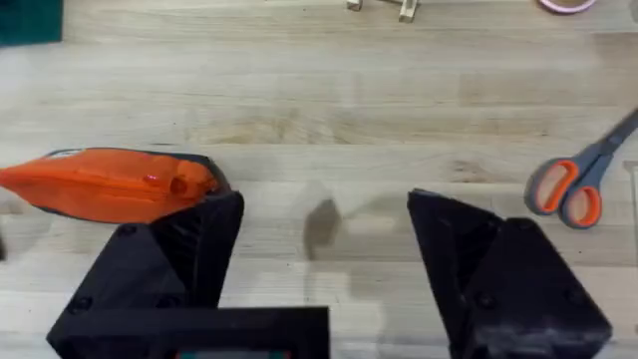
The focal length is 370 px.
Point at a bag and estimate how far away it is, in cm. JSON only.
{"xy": [110, 184], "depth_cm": 35.3}
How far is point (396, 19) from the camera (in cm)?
45.7
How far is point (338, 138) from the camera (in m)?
0.439
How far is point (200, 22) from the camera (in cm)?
47.5
